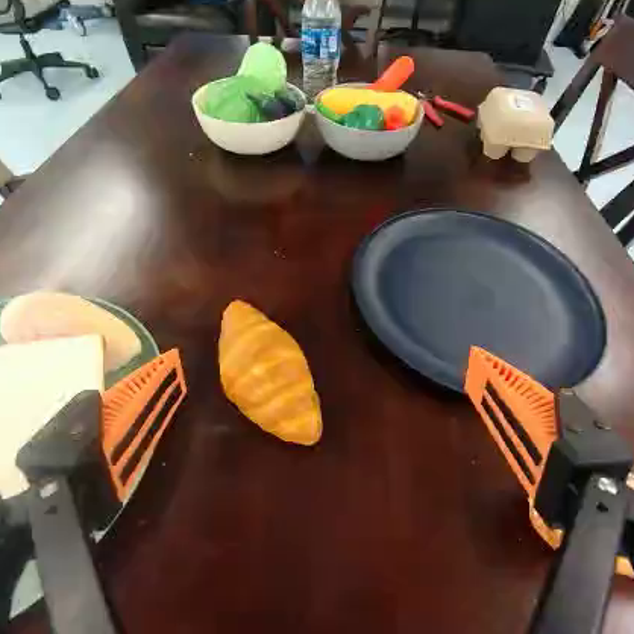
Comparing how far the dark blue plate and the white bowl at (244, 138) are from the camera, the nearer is the dark blue plate.
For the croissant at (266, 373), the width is 6.4 centimeters.
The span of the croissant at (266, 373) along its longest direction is 11.3 centimeters.
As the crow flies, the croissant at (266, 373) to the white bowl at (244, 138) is 36.5 centimeters.
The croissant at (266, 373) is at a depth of 27.3 centimeters.
